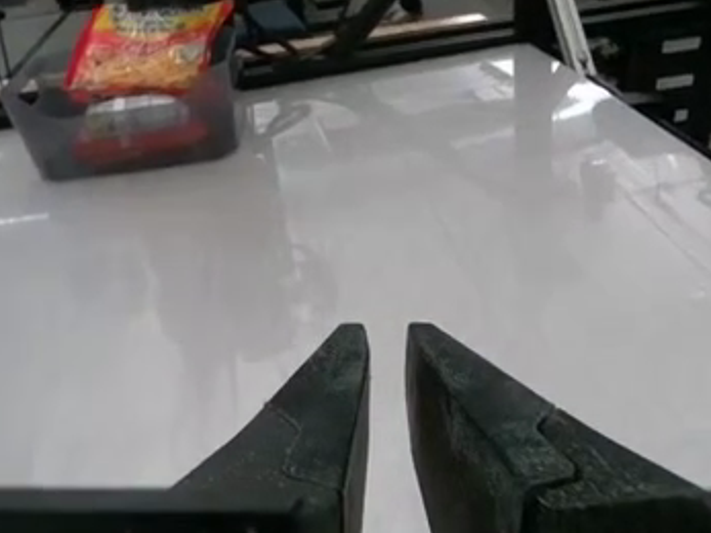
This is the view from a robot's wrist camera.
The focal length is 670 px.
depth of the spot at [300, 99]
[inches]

26.8

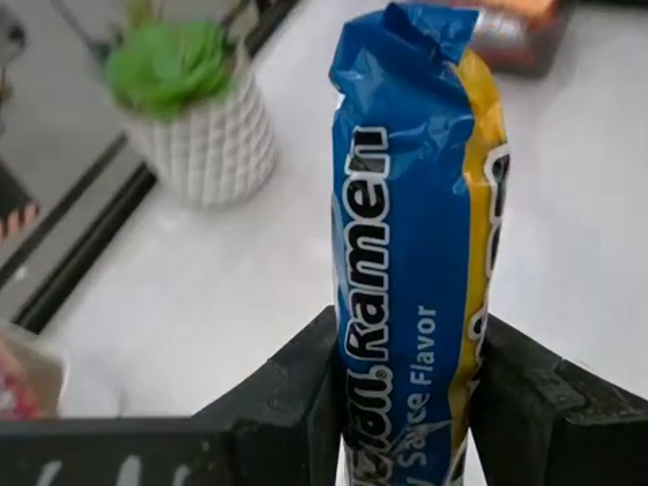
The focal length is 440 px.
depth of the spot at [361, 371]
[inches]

2.9

